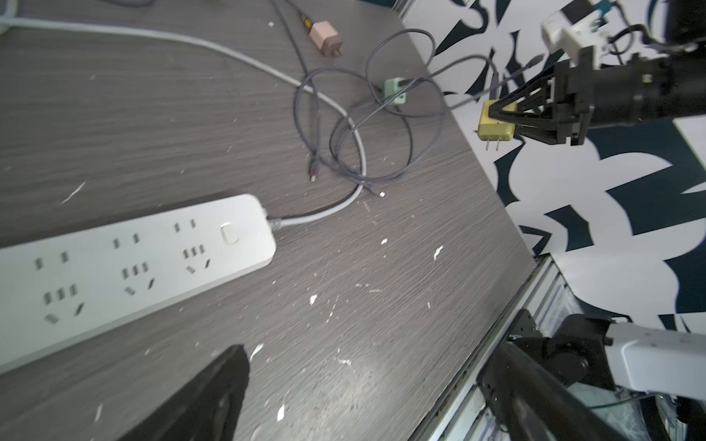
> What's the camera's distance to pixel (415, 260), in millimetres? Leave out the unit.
412
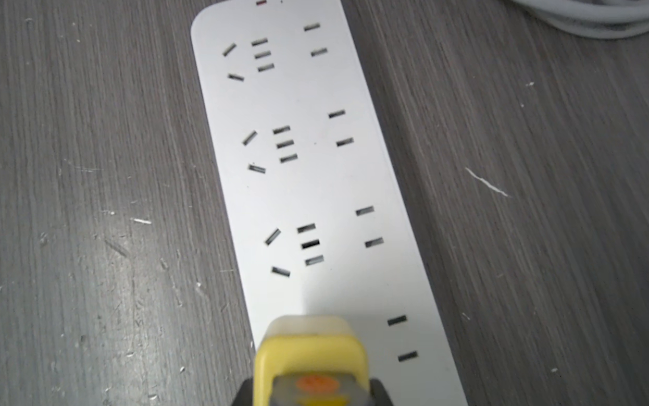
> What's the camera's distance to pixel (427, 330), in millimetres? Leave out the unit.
136
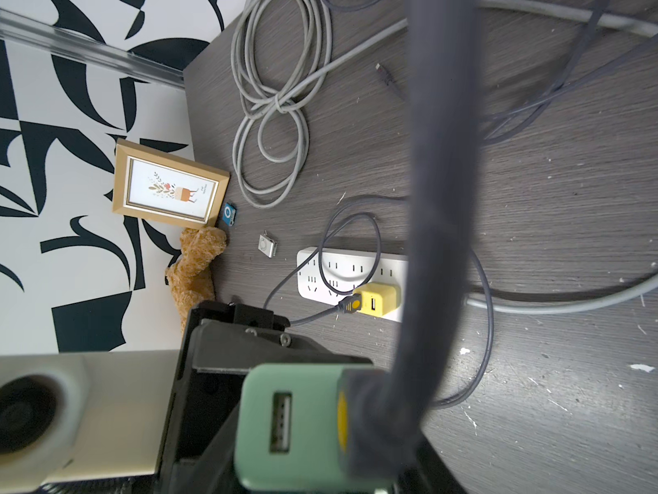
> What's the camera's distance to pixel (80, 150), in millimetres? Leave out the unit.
554
